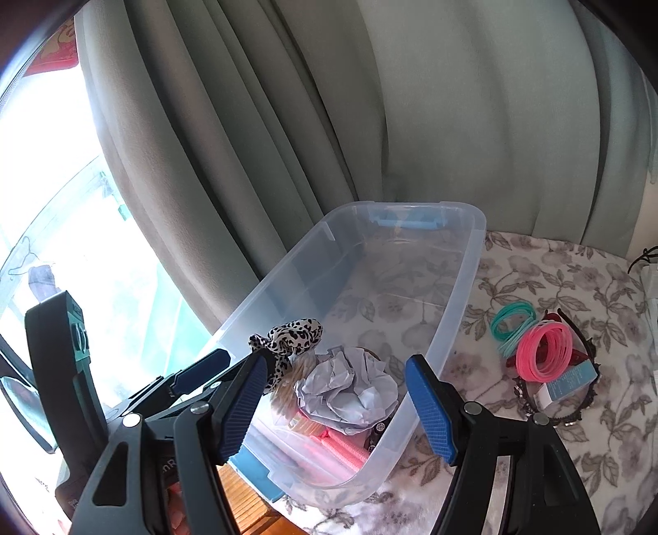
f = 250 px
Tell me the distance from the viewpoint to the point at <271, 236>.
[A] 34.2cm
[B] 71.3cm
A
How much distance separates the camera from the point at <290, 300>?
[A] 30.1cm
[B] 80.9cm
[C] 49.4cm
A
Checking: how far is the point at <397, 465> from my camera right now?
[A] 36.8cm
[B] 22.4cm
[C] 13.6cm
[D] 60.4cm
B
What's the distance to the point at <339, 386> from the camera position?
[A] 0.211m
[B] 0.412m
A
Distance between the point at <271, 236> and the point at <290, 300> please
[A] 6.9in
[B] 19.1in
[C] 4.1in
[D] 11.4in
C
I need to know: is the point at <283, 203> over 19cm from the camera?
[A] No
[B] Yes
B
